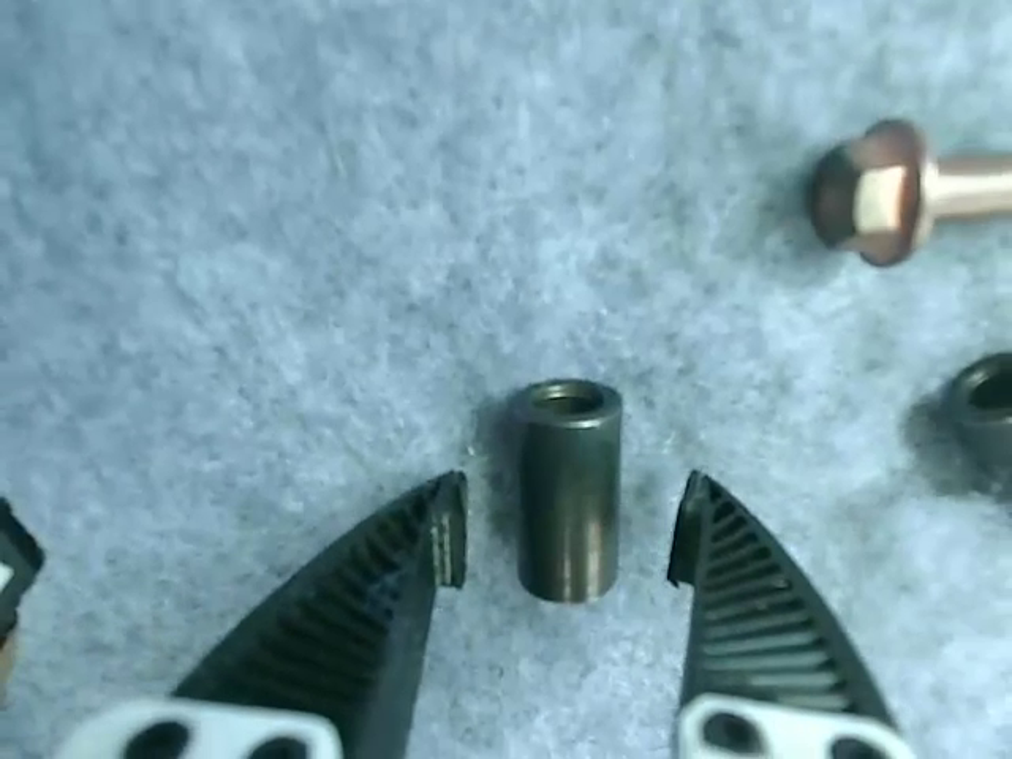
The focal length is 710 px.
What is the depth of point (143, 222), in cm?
11.1
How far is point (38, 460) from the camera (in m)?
0.124
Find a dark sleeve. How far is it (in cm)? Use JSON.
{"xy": [570, 492], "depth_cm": 11.0}
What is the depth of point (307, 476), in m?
0.124
